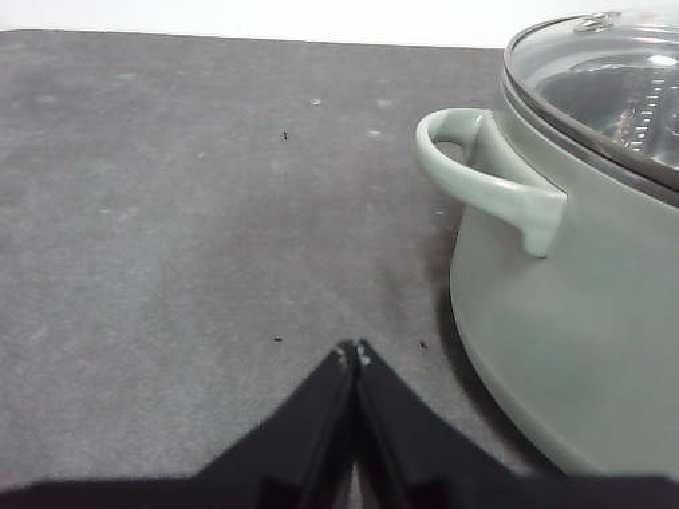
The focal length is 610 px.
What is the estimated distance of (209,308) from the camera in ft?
1.057

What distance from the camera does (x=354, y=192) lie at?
1.413 feet

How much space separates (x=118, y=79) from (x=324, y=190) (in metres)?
0.289

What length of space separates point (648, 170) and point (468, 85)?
484mm

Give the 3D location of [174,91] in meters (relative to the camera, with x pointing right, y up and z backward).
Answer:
(-0.155, 0.153, -0.573)

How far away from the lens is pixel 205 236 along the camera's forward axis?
1.235ft

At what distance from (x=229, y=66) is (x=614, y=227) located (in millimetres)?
538

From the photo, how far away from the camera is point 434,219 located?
1.331 feet

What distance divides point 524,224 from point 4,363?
0.239m

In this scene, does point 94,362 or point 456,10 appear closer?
point 94,362

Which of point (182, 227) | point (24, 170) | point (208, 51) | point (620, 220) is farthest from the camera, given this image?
point (208, 51)

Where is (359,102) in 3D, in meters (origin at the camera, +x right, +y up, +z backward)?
(0.019, 0.145, -0.575)

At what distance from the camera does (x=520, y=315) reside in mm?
225

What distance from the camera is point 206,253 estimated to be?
362mm

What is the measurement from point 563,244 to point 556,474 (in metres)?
0.105

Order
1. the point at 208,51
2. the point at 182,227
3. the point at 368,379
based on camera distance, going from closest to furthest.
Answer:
the point at 368,379 → the point at 182,227 → the point at 208,51

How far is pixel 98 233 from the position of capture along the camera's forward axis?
37.4 cm

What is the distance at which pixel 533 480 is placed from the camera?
2.28 inches

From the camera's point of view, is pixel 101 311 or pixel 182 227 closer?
pixel 101 311

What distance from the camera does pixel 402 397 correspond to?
0.103 m

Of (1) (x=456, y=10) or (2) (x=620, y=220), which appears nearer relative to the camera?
(2) (x=620, y=220)

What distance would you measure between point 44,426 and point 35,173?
235 millimetres

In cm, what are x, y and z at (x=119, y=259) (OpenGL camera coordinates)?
(-12.6, -0.3, -35.4)
